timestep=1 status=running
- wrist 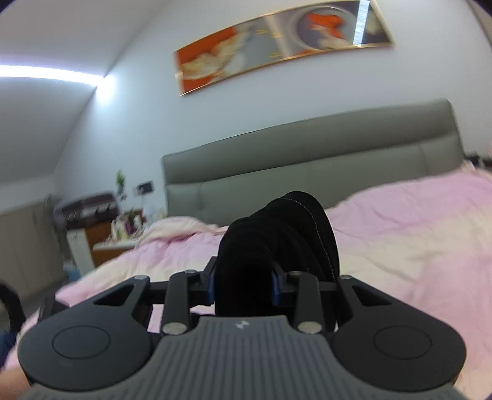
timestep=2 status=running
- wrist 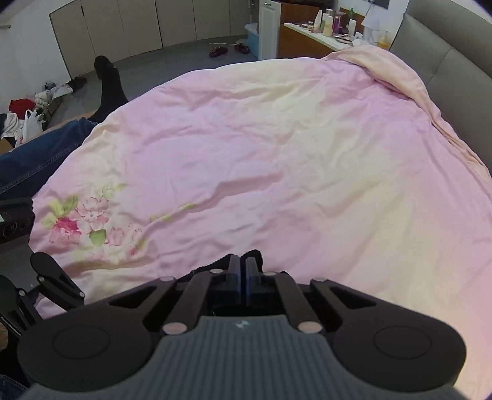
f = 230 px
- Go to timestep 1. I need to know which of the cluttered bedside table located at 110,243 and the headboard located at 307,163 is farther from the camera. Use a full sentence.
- Of the pair the cluttered bedside table located at 110,243 and the headboard located at 307,163, the one farther out is the cluttered bedside table.
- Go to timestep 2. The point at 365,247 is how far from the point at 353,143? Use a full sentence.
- The estimated distance from the point at 365,247 to the point at 353,143 is 0.22m.
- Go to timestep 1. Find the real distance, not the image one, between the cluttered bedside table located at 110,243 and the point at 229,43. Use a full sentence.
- The Euclidean distance from the cluttered bedside table located at 110,243 to the point at 229,43 measures 1.70m.
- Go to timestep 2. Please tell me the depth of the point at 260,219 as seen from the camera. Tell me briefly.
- The point at 260,219 appears at a camera distance of 0.33m.
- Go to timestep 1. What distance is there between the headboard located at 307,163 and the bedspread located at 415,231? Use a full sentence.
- distance from the headboard located at 307,163 to the bedspread located at 415,231 is roughly 0.71m
